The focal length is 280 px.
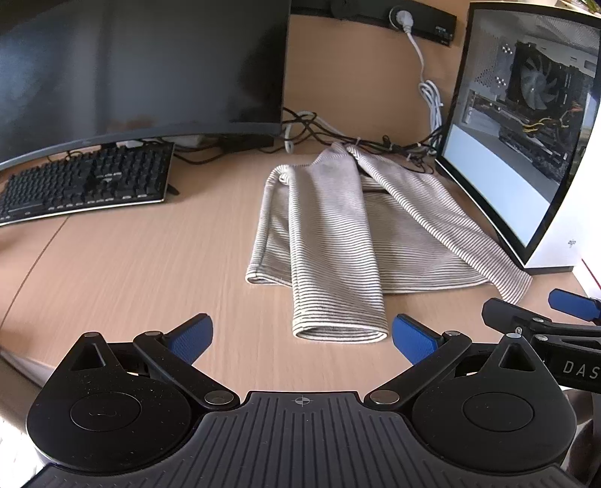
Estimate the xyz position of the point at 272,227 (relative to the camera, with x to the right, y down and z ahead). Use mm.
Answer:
(-50, -14, 350)

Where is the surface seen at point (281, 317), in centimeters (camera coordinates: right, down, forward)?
(-2.9, 7.7, 25.6)

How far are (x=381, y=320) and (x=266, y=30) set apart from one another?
0.39 m

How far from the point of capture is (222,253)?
31.1 centimetres

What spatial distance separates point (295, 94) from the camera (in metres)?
0.54

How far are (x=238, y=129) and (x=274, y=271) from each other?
0.23 meters

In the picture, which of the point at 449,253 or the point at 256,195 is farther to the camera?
the point at 256,195

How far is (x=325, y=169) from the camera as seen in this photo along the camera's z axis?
1.447 ft

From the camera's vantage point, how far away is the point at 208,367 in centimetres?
20.4

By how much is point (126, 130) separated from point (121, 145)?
9.0 centimetres

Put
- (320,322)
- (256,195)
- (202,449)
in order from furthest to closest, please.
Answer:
(256,195) > (320,322) > (202,449)

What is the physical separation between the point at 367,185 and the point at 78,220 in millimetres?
476

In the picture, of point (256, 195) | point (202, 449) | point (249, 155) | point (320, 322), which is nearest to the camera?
point (202, 449)

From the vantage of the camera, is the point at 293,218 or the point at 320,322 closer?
the point at 320,322

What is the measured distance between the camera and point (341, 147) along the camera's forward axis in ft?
1.67

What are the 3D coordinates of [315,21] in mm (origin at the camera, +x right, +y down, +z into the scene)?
(6, -444, 431)

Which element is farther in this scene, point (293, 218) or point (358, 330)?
point (293, 218)

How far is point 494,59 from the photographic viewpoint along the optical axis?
0.34 metres

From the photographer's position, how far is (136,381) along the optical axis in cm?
5.4

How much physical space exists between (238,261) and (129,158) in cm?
28.1

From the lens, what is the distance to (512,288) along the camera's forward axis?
28.8 cm

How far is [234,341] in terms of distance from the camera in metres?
0.23

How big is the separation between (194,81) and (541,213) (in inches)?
21.33
